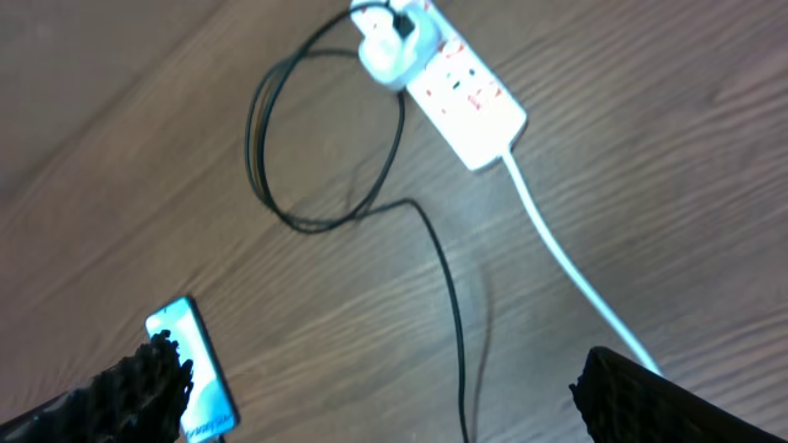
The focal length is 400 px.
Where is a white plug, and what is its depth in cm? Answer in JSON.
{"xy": [398, 49], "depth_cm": 33.4}
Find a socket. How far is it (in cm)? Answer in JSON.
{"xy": [472, 108], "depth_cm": 34.4}
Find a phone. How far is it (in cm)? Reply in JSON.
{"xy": [209, 419], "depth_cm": 44.2}
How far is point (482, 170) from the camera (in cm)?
36.6
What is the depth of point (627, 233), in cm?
32.8
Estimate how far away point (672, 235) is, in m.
0.32
